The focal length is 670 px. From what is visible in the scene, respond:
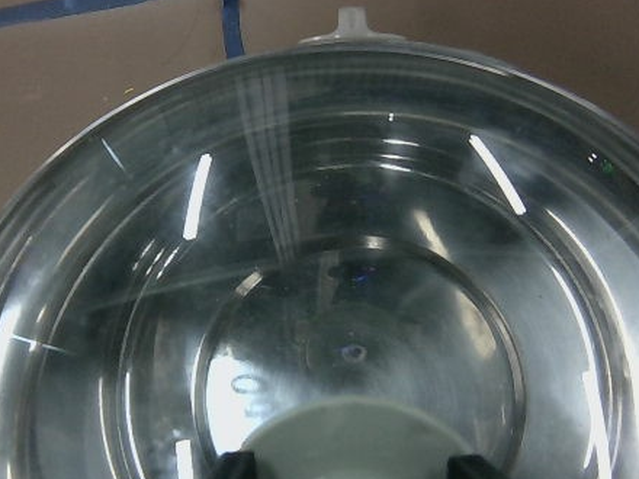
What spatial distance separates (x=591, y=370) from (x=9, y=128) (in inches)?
11.02

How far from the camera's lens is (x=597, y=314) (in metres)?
0.219

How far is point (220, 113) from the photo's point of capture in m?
0.202

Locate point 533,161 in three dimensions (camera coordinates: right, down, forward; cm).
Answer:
(6.5, -2.3, 20.4)

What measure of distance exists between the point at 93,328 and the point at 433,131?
12.8 cm

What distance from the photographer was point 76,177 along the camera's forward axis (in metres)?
0.195

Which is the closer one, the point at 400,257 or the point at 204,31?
the point at 400,257

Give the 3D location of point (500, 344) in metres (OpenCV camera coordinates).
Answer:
(0.066, 0.038, 0.246)

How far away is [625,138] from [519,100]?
0.030 meters

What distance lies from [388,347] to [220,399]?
0.220 feet

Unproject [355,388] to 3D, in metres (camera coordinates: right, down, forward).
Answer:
(0.014, 0.058, 0.261)

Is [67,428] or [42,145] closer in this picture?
[67,428]

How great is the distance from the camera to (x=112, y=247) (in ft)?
0.704

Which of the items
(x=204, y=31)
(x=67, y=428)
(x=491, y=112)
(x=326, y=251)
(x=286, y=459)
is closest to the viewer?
(x=286, y=459)

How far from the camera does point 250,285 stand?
249 millimetres

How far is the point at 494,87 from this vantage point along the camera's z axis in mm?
192

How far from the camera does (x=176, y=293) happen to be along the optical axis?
239mm

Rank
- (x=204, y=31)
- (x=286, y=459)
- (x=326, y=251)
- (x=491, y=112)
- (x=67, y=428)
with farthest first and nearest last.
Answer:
(x=204, y=31) → (x=326, y=251) → (x=67, y=428) → (x=491, y=112) → (x=286, y=459)

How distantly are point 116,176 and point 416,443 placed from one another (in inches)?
4.62

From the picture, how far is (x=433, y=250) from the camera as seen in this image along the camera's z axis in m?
0.242

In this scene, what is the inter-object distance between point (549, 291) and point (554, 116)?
6.6cm

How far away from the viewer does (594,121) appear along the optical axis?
0.610ft
